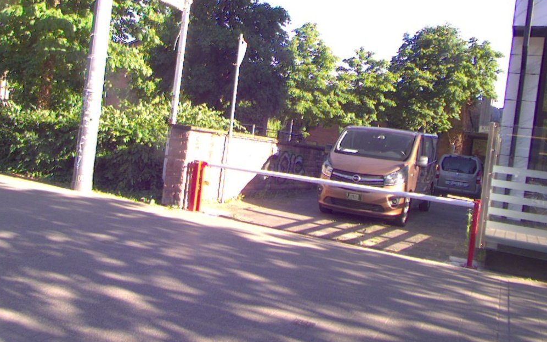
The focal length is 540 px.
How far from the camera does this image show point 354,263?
7588 millimetres

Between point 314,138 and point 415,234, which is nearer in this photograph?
point 415,234

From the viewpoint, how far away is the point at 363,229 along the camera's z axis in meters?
10.8

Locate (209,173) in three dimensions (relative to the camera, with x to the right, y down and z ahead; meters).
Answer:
(-1.34, 0.04, 11.20)

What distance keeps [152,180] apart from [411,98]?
28.3 meters

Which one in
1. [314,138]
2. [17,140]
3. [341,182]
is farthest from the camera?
[314,138]

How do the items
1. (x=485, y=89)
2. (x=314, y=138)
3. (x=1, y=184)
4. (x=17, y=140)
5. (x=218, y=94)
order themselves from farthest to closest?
(x=314, y=138), (x=485, y=89), (x=218, y=94), (x=17, y=140), (x=1, y=184)

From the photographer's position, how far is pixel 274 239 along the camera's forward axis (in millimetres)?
8686

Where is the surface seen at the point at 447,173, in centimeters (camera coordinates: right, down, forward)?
(685, 8, 2211)

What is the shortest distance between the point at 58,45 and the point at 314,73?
22365 millimetres

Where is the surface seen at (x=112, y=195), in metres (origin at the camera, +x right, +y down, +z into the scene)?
(-3.39, 0.50, 11.14)

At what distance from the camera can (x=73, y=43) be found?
525 inches

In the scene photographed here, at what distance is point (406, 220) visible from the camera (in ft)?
37.7

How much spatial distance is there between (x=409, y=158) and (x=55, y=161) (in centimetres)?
799

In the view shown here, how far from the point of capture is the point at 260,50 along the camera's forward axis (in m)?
23.1

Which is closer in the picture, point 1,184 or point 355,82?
point 1,184

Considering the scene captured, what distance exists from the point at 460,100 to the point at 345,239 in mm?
28273

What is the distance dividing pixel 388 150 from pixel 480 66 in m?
23.5

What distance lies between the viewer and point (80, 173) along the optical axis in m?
11.1

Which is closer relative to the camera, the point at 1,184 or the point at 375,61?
the point at 1,184

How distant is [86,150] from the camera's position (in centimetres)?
1106

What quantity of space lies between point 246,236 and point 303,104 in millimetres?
25296

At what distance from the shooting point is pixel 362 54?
36.1m
